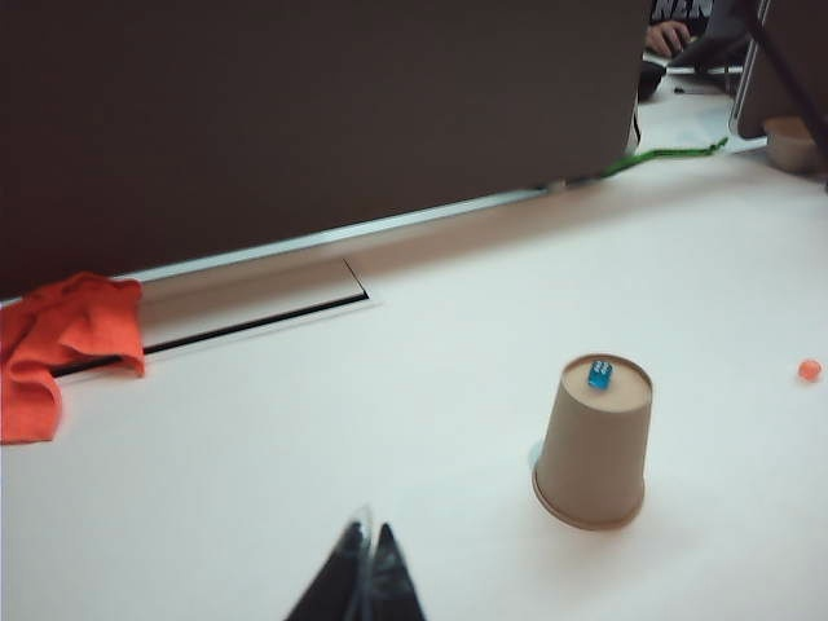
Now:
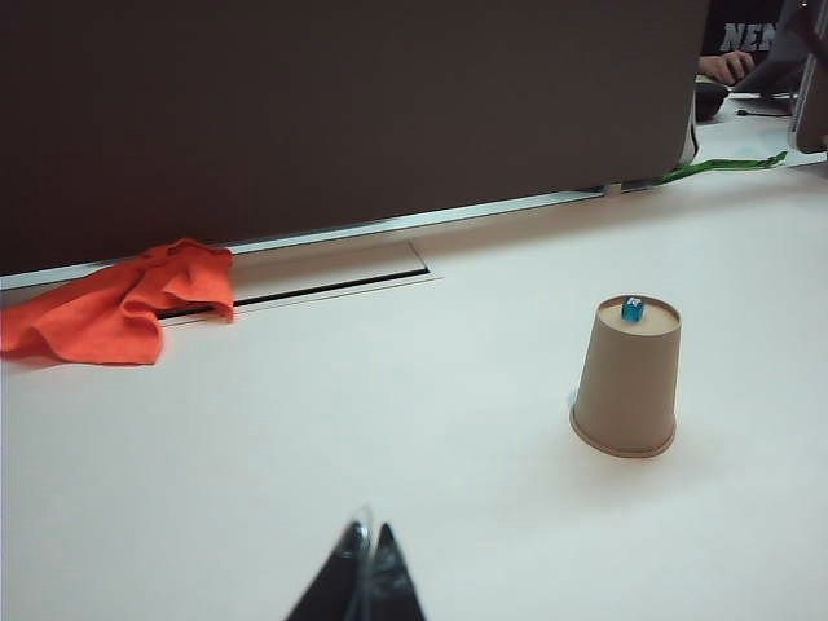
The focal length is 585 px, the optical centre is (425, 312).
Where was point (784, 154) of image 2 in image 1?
[725, 140]
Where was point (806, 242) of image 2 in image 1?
[756, 245]
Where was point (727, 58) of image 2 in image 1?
[662, 29]
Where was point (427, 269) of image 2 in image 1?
[366, 294]
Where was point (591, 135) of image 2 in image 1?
[534, 133]
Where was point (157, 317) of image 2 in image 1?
[52, 376]
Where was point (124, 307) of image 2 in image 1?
[12, 368]
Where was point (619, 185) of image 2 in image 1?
[563, 181]
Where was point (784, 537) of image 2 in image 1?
out of view
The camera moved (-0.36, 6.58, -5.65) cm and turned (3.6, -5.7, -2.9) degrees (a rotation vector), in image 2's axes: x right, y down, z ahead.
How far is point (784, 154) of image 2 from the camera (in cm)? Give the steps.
Same point in image 1: (725, 140)
Lens distortion: small
Without the rotation = (725, 140) rotated by (-3.6, 5.7, 2.9) degrees = (805, 188)
Shift in y = 188 - 154 = 34 px
Pixels from centre = 188 - 312 = -124 px
Depth = (focal length · move down - pixels from centre · move ahead) / shift = (585 · 6.58 - (-124) · (-5.65)) / 34 = (3849.3 - 700.6) / 34 = 3148.7 / 34 = 92.6 cm
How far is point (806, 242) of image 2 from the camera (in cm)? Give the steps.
Same point in image 1: (756, 245)
Lens distortion: small
Without the rotation = (756, 245) rotated by (-3.6, 5.7, 2.9) degrees = (838, 298)
Shift in y = 298 - 242 = 56 px
Pixels from centre = 298 - 312 = -14 px
Depth = (focal length · move down - pixels from centre · move ahead) / shift = (585 · 6.58 - (-14) · (-5.65)) / 56 = (3849.3 - 79.1) / 56 = 3770.2 / 56 = 67.3 cm
